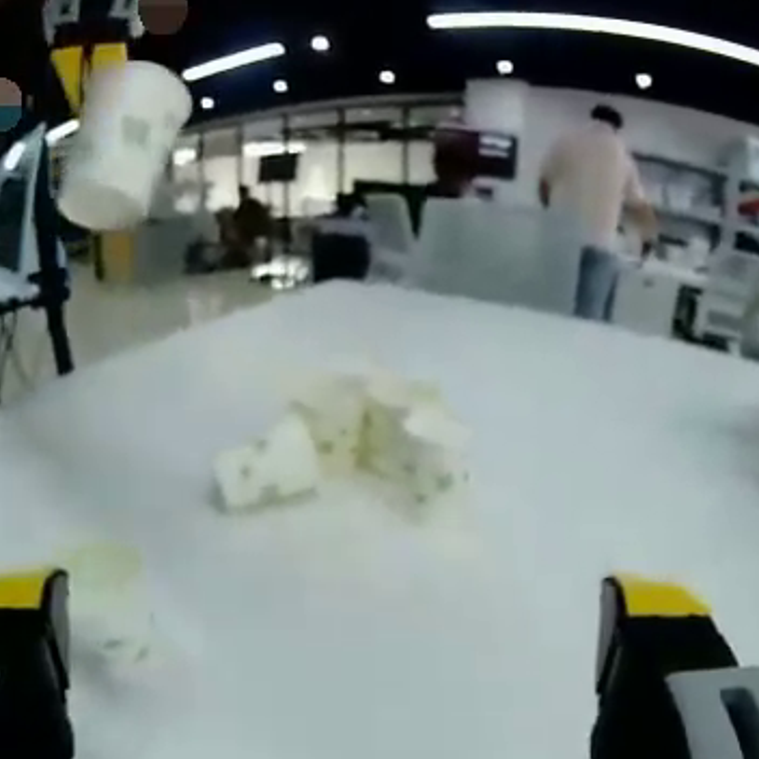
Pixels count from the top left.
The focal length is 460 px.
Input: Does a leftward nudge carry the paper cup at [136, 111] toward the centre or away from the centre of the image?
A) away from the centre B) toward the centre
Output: A) away from the centre
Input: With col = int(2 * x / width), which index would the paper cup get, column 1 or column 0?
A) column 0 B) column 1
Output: A) column 0
